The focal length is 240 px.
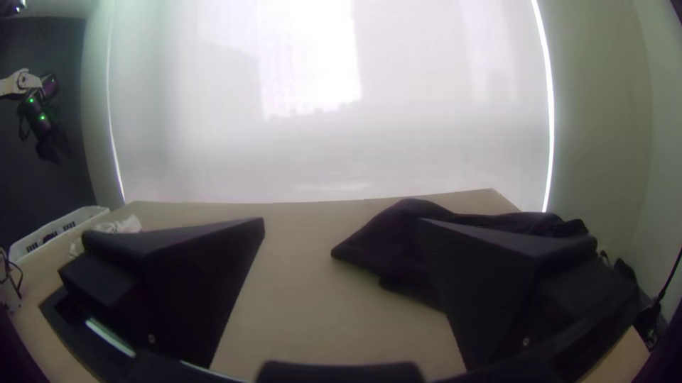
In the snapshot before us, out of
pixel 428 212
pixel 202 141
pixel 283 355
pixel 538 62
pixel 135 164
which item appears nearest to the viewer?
pixel 283 355

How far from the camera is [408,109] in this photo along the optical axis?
619mm

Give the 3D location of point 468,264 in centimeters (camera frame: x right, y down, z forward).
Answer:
(3.9, 3.2, 6.3)

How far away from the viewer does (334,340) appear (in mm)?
193

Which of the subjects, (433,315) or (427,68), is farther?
(427,68)

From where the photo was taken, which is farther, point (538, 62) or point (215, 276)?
point (538, 62)

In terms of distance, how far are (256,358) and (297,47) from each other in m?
0.69

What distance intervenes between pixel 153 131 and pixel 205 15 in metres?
0.50

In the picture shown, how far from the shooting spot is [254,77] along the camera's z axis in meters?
0.66

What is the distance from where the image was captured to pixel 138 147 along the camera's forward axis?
805 mm

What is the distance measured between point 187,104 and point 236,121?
0.746 ft

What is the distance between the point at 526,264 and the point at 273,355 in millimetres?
235

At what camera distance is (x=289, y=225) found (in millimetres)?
465

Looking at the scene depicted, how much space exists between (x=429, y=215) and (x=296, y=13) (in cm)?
62.8

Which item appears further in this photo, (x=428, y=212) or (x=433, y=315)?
(x=428, y=212)

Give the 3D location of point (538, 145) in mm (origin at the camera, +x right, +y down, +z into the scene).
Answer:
(611, -55, 576)

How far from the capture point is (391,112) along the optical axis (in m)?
0.63

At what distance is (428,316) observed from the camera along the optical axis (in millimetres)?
206

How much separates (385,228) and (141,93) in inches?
42.42

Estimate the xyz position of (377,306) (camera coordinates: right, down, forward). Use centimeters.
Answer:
(4.0, 16.1, 23.6)

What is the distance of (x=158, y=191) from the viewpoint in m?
0.83

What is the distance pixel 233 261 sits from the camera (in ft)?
0.24

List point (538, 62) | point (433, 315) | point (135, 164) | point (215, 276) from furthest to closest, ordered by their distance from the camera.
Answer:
point (135, 164) > point (538, 62) > point (433, 315) > point (215, 276)
